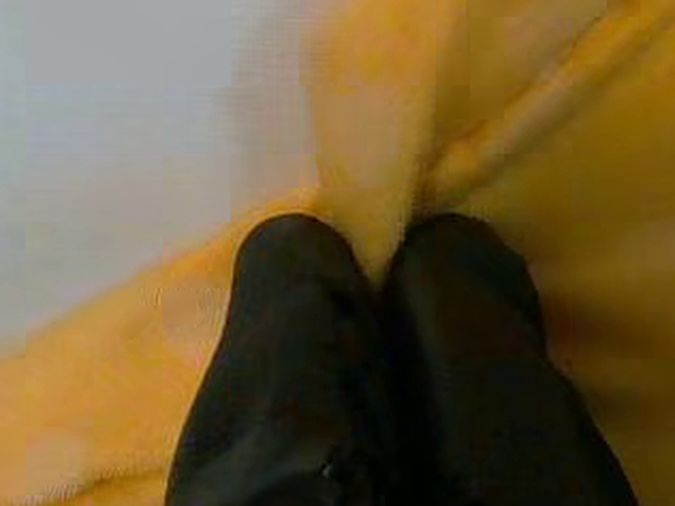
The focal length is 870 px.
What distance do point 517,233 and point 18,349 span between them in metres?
0.070

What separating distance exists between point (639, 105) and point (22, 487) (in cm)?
8.4

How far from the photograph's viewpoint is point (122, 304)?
108 millimetres

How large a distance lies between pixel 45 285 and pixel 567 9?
0.080 meters

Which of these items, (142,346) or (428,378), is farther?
(142,346)

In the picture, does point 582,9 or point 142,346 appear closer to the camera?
point 582,9

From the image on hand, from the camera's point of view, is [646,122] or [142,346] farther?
[142,346]

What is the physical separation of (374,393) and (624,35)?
39 mm

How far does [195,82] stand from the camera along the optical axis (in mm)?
105

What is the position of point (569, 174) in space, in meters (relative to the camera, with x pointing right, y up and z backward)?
(0.022, 0.008, -0.084)

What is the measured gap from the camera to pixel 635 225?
84 mm

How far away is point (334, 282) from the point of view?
0.248ft

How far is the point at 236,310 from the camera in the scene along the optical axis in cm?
7.9

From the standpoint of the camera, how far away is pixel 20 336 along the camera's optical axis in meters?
0.122

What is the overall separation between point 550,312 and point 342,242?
0.88 inches

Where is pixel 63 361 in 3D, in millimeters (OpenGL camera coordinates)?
(-35, -14, -110)

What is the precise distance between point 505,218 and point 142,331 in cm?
4.6

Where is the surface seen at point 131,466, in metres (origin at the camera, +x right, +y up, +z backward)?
(-0.024, -0.025, -0.102)

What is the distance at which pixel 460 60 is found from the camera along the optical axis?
3.12 inches

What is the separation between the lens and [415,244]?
82mm

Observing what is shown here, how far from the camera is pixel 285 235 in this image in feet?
0.268
